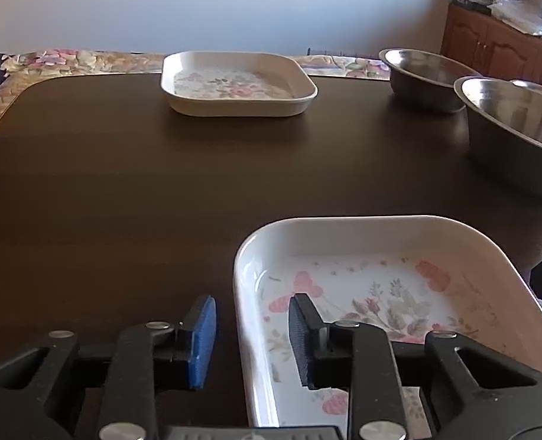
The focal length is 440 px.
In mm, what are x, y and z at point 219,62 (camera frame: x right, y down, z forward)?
(-57, -178, 473)

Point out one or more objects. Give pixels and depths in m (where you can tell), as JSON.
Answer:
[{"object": "dark table", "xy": [62, 195], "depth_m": 0.268}, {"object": "large bowl", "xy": [541, 136]}]

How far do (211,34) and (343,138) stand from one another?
1860 millimetres

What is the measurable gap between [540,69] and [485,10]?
544mm

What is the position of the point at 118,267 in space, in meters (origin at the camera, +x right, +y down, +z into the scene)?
(-0.081, 0.026, 0.223)

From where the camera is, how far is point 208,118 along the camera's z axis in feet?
1.233

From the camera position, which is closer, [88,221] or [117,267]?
[117,267]

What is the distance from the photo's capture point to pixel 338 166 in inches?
12.96

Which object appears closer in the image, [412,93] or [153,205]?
[153,205]

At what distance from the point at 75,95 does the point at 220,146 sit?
18.2 centimetres

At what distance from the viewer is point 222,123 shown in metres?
0.369

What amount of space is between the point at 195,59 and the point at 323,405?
409 mm

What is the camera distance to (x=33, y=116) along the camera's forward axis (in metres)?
0.357

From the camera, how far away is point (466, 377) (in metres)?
0.075

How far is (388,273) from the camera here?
0.719 ft

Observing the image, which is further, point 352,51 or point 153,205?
point 352,51

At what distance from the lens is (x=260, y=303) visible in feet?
0.643

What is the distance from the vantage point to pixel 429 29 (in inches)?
83.33
